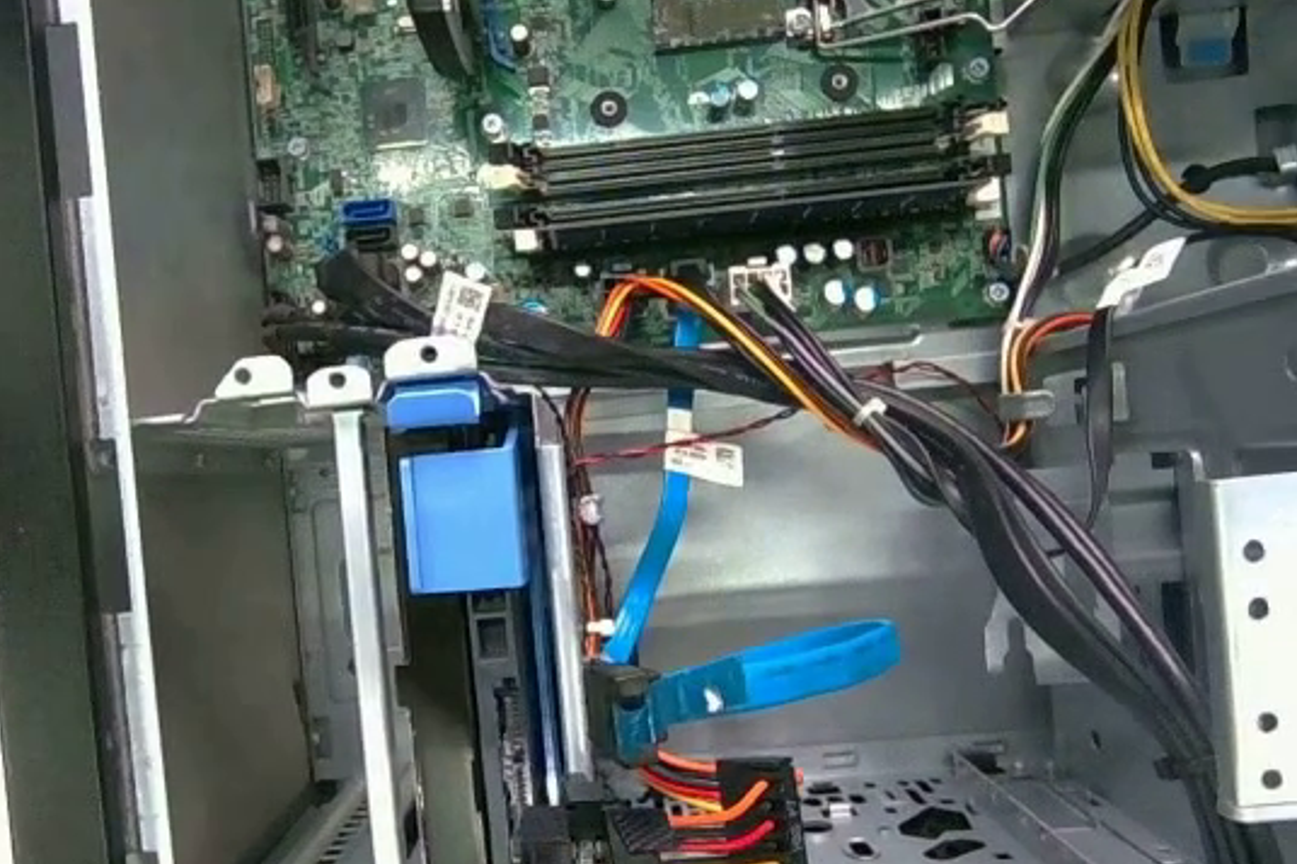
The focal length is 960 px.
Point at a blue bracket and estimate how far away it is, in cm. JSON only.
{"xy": [814, 664], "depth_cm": 20.7}
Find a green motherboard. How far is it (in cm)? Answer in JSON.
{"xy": [620, 110], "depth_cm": 31.6}
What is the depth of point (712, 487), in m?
0.334
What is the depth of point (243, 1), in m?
0.326
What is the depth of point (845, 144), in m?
0.303
